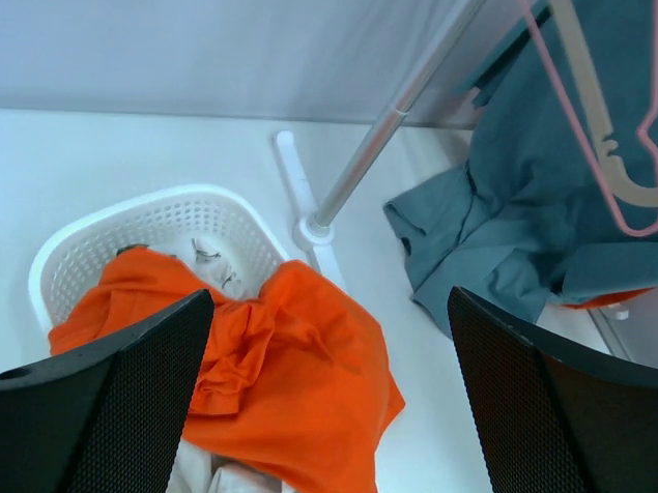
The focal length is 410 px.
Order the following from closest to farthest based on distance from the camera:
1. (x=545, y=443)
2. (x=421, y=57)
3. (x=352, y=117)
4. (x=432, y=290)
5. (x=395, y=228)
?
1. (x=545, y=443)
2. (x=421, y=57)
3. (x=432, y=290)
4. (x=395, y=228)
5. (x=352, y=117)

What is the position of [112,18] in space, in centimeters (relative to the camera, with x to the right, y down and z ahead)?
(-26.7, -28.2, 49.9)

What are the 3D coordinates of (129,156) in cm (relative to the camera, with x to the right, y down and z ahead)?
(-28.1, -12.6, 57.0)

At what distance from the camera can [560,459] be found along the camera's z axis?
0.077 metres

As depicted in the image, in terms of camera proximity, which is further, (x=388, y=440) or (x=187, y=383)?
(x=388, y=440)

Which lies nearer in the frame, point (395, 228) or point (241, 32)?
point (241, 32)

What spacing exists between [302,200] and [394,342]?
9.48 inches

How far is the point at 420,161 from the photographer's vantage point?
75.0 centimetres

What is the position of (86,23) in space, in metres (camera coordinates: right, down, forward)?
(-0.297, -0.273, 0.496)

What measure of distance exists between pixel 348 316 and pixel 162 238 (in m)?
0.252

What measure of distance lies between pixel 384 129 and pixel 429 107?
16.97 inches

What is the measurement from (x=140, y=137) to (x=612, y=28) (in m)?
0.653

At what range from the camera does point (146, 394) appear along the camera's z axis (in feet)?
0.323

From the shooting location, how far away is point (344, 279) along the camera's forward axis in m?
0.572

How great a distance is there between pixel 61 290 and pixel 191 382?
0.366 m

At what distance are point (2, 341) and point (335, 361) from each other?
0.342 metres

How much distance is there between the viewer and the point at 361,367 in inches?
15.46

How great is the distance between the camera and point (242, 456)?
0.360m

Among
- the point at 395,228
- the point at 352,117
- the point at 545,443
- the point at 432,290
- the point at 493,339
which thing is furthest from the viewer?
the point at 352,117

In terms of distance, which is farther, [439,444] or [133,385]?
[439,444]

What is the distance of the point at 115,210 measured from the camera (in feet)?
1.418

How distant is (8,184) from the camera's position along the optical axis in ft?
1.638

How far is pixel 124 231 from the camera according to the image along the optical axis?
456mm
